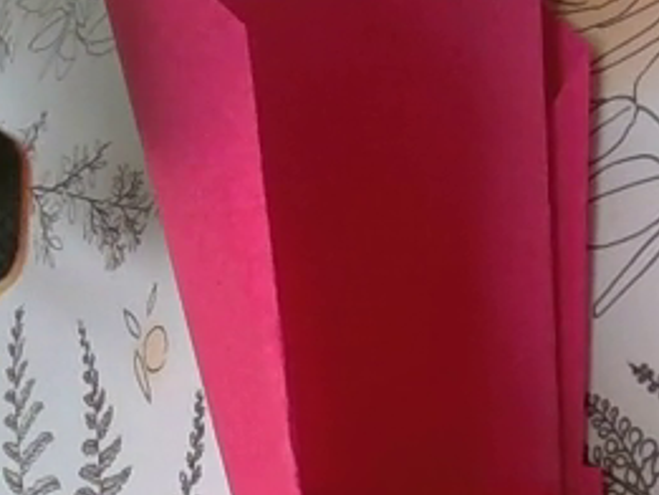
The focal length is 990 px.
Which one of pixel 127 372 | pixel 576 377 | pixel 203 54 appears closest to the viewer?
pixel 576 377

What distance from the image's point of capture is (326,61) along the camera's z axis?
4.50 inches

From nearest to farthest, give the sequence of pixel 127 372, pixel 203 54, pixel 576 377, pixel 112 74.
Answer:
pixel 576 377
pixel 203 54
pixel 127 372
pixel 112 74

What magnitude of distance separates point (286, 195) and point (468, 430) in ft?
0.111

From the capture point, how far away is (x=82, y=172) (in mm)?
188

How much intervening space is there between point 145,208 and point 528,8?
8.2 centimetres

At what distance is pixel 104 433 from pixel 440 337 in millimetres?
82

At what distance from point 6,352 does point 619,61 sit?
5.66 inches

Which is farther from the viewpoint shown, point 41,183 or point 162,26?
point 41,183

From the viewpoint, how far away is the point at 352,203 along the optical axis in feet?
0.349

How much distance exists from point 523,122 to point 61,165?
0.393ft

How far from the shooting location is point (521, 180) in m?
0.098

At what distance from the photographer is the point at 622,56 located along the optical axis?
98mm

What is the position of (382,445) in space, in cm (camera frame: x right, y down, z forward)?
(0.5, 2.0, 9.7)

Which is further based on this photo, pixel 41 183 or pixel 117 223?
pixel 41 183

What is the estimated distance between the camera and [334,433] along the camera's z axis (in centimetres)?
9.9

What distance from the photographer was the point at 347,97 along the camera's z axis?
111mm

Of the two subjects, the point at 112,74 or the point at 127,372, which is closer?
the point at 127,372

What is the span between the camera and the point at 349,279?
0.104 meters

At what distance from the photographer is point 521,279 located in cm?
9.6

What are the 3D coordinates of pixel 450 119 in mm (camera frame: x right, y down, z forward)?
(12, -13, 104)

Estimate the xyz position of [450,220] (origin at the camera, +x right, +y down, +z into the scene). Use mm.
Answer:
(12, -2, 101)
